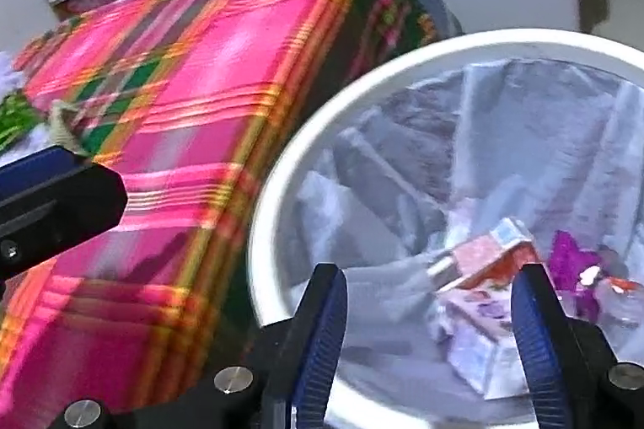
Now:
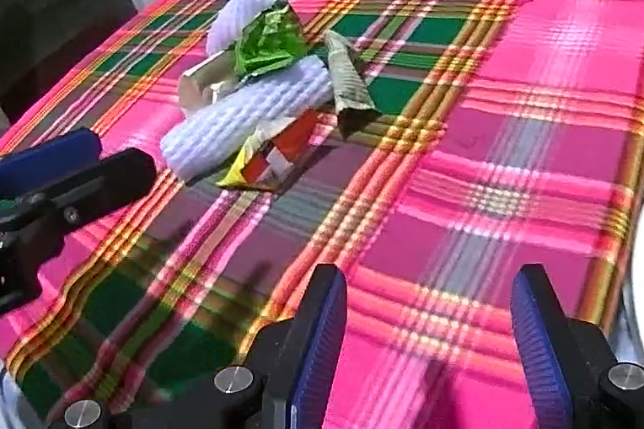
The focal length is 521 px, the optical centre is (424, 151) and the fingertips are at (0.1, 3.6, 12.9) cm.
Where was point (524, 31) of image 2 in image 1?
[200, 55]
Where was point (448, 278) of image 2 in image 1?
[100, 268]
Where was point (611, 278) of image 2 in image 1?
[208, 243]
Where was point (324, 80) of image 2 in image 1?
[46, 141]
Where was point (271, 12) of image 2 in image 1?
[9, 97]
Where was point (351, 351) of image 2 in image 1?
[35, 336]
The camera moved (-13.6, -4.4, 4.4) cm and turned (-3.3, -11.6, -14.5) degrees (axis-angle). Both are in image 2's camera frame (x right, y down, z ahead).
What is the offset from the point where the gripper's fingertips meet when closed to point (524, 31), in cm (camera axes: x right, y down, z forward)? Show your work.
Same point in image 1: (200, 55)
Lens distortion: too large to triangulate
Depth ≈ 33.7 cm
Right of the camera ≈ 6.7 cm
Down from the camera ≈ -8.0 cm
From the fingertips = (right, down, depth) - fingertips = (6.7, -8.0, 33.7) - (0.1, 3.6, 12.9) = (6.6, -11.6, 20.8) cm
Between the fingers? no
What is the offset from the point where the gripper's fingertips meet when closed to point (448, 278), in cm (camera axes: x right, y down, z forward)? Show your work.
Same point in image 1: (100, 268)
Lens distortion: too large to triangulate
Depth ≈ 21.3 cm
Right of the camera = (x - centre x) * depth / focal length = (448 - 424) * 21.3 / 521 = 1.0 cm
Down from the camera = (y - centre y) * depth / focal length = (278 - 151) * 21.3 / 521 = 5.2 cm
From the fingertips = (right, down, depth) - fingertips = (1.0, 5.2, 21.3) - (0.1, 3.6, 12.9) = (0.9, 1.6, 8.4) cm
Between the fingers? no
